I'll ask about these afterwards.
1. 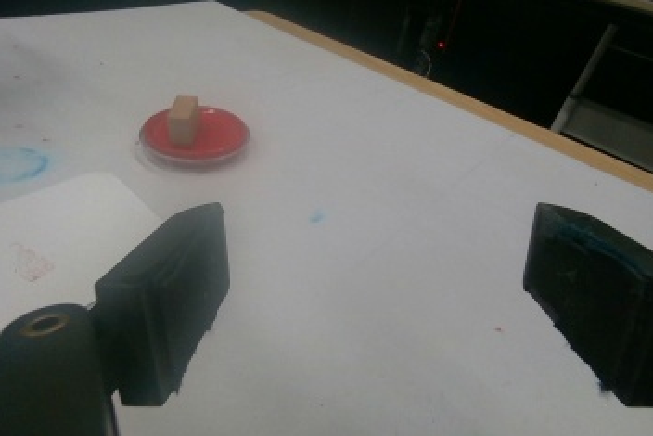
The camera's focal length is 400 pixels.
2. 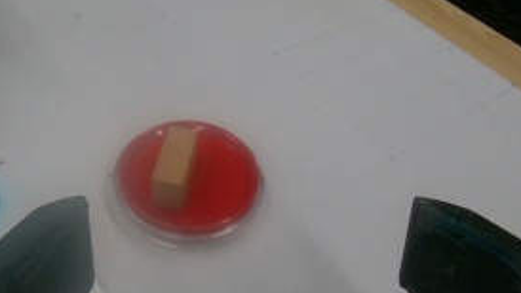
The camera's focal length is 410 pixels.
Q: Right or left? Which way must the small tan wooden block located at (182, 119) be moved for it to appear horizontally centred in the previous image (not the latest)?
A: right
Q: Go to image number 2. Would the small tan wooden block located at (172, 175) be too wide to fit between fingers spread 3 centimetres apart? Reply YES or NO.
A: NO
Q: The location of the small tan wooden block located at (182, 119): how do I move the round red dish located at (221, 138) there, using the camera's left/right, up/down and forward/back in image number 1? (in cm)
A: left by 1.7 centimetres, up by 0.7 centimetres and back by 3.2 centimetres
